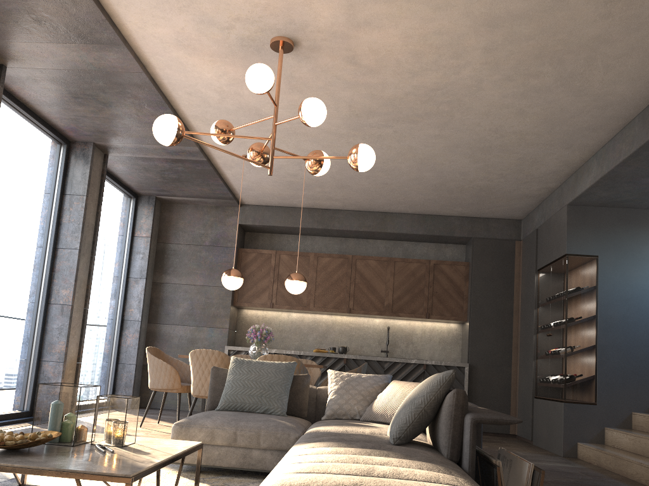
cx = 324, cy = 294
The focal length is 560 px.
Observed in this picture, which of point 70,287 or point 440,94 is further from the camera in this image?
point 70,287

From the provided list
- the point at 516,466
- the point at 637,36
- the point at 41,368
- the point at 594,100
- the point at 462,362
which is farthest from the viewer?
the point at 462,362

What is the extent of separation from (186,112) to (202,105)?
247 millimetres

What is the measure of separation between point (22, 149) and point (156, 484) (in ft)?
14.4

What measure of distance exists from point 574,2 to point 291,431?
10.4 feet

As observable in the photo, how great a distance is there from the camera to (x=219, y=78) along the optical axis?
182 inches

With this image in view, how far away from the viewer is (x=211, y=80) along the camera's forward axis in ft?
15.3

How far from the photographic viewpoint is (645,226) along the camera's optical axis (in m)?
6.19

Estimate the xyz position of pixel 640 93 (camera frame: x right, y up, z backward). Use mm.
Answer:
(2480, 1574, -4393)

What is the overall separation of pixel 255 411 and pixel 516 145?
11.9 ft

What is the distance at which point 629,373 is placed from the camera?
598 cm

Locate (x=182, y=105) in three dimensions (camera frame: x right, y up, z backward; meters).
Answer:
(-1.32, 1.75, -5.20)

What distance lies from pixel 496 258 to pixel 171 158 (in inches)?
180

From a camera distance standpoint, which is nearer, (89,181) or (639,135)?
(639,135)

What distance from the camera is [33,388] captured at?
18.9 feet

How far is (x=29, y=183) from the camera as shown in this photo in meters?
5.52

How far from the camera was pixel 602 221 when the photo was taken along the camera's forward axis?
622 centimetres

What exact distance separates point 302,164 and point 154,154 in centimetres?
168

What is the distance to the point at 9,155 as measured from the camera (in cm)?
518

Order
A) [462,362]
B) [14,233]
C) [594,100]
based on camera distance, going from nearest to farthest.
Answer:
[594,100], [14,233], [462,362]

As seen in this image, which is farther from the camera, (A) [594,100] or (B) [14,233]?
(B) [14,233]

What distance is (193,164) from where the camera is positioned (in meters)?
6.58

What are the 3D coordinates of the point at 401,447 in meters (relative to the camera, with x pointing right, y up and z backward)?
(0.38, -0.75, -2.75)
